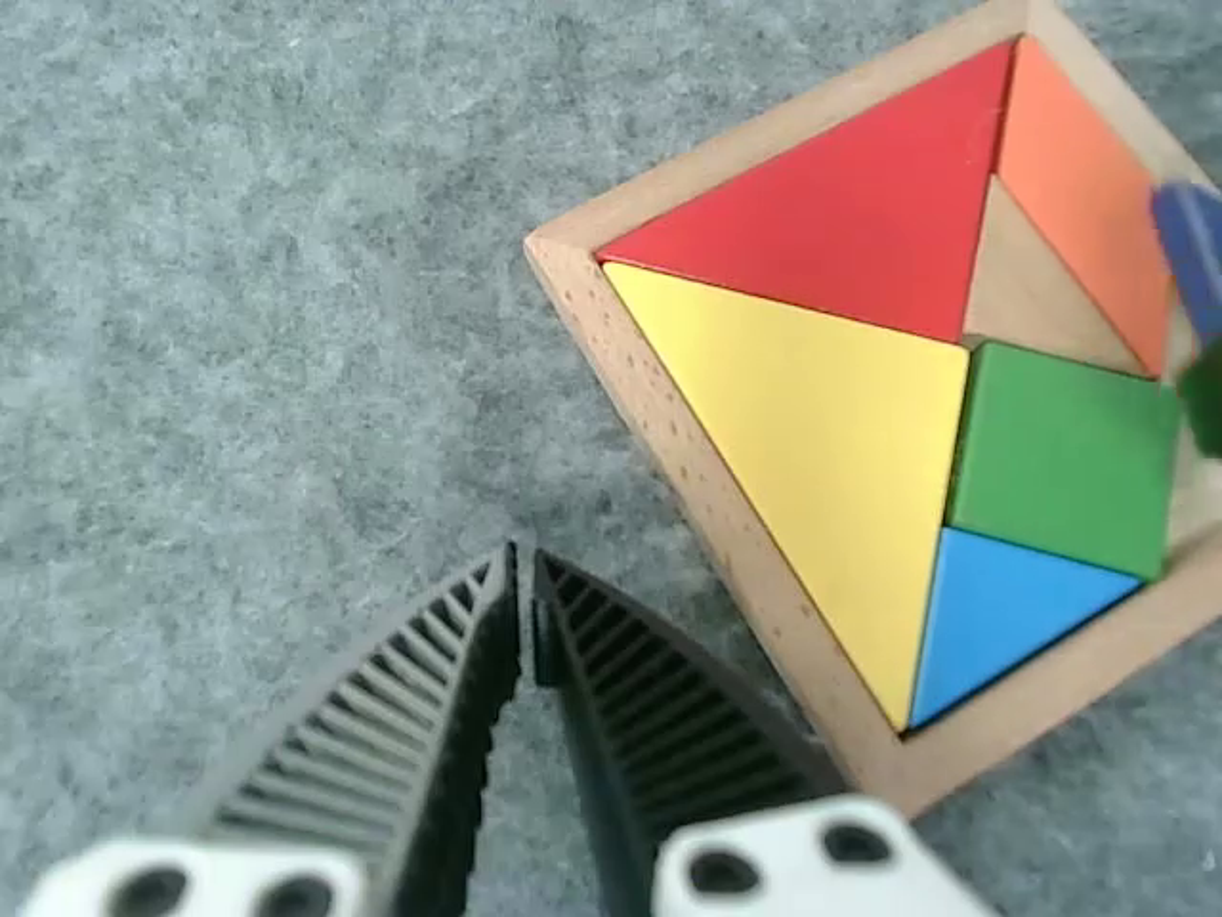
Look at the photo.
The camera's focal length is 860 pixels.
If you pan a magnifier downward starting at the photo's top edge, which of the light blue triangle at (1003,600) or the green square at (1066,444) does it pass over first?
=> The green square.
If a vertical crop line were drawn between the green square and the yellow triangle at (829,411), which side, right or left, should you keep to retain the green square?
=> Right.
Suppose the picture is drawn on a screen starting at its bottom row. Which shows up first, the yellow triangle at (829,411) or the red triangle at (854,224)?
=> The yellow triangle.
Would a gripper entering from the left border of the photo reach the green square sooner than one entering from the right border?
=> No.
Would you need to add to the red triangle at (854,224)'s x-coordinate to reach the centre's x?
=> No.
